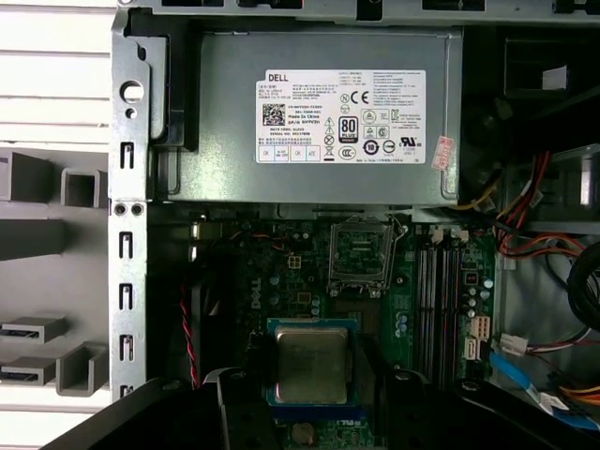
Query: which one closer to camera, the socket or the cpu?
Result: The cpu, it seems.
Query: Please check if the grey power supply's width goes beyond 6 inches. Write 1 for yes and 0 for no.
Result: 0
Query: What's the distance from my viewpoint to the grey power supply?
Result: Estimated at 6.7 inches.
